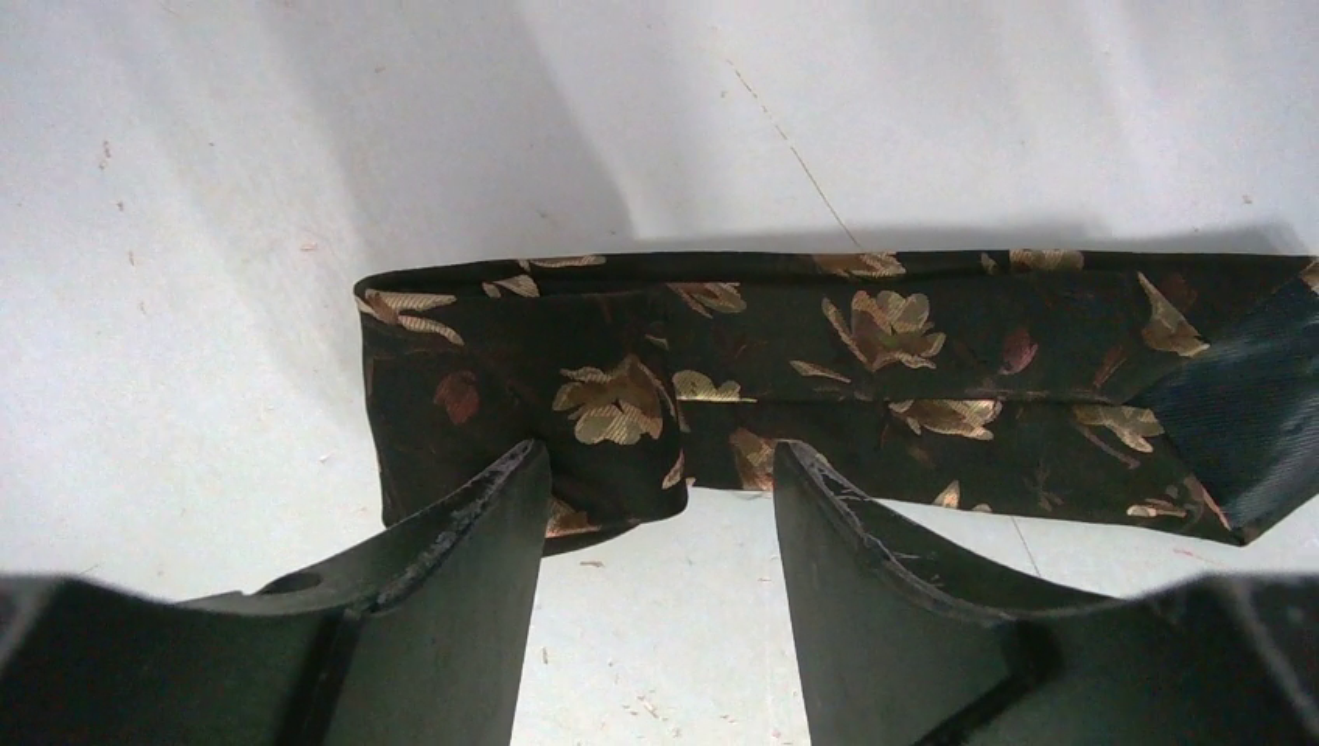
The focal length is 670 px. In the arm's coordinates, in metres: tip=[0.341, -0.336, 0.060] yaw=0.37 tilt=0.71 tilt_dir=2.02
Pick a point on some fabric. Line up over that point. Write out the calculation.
Fabric: pixel (982, 373)
Going straight down, the gripper lands at: (653, 451)
Gap right in the picture ≈ 0.085 m
Gap up in the picture ≈ 0.012 m
Picture right, in the arm's axes = (cos(yaw), sin(yaw)) = (cos(0.37), sin(0.37)) = (0.932, 0.362)
Picture up, in the arm's axes = (-sin(yaw), cos(yaw)) = (-0.362, 0.932)
Move = gap right × picture right + gap up × picture up = 0.085 × (0.932, 0.362) + 0.012 × (-0.362, 0.932) = (0.075, 0.042) m
Target = tip + move = (0.341, -0.336) + (0.075, 0.042) = (0.416, -0.294) m
Length of the move = √(0.075² + 0.042²) = 0.086 m
Lined up already (within 0.02 m)? 0.086 ≥ 0.02, so no
